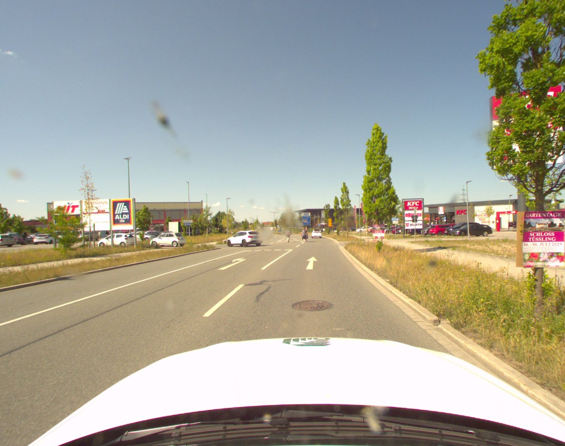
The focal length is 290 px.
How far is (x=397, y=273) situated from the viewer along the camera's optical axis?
7.73 metres

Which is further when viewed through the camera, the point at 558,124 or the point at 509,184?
the point at 509,184

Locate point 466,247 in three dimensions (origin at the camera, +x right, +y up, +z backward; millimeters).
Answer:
(11094, -1459, -16715)

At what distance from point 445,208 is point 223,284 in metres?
76.9

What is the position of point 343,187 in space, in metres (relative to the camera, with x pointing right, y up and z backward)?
(7.65, 4.32, -35.65)

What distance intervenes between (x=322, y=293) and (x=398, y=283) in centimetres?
199

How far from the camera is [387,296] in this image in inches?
244

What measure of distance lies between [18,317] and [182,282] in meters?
3.64

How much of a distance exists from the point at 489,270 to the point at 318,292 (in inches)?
181

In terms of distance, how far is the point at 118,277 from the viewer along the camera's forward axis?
10.9 m

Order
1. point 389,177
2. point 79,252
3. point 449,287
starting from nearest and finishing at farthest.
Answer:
1. point 449,287
2. point 389,177
3. point 79,252

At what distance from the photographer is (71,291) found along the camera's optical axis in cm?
848

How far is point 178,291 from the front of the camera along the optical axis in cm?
764

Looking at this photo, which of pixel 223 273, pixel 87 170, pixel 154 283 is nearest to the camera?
pixel 154 283

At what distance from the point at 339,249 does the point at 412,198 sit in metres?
16.1

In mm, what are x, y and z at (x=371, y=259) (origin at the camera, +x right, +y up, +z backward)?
(3353, -1358, -10618)

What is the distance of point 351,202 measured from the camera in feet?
117

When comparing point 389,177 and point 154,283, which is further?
point 389,177

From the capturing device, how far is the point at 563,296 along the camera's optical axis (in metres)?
4.85

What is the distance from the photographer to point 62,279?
36.9 ft

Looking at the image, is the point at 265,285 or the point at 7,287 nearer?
the point at 265,285

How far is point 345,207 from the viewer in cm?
3534

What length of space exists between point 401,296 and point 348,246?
14183 mm
